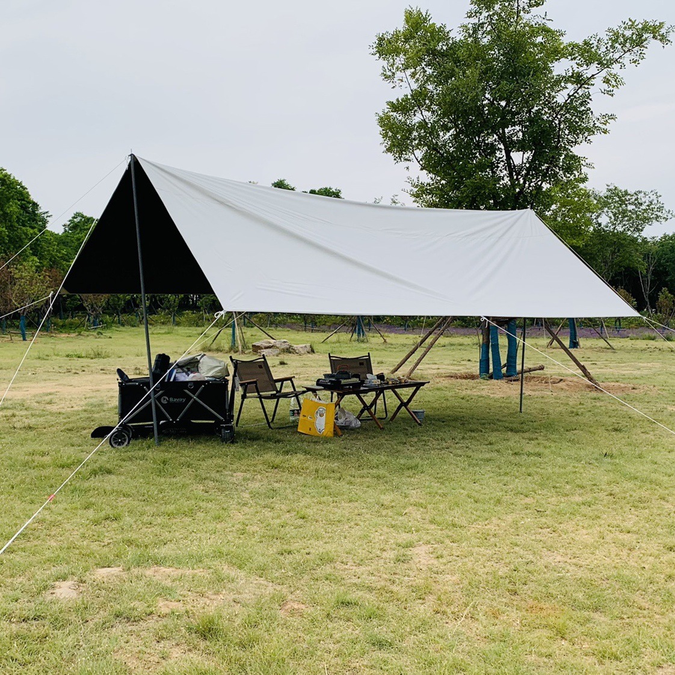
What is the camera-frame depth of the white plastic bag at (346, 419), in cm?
696.5
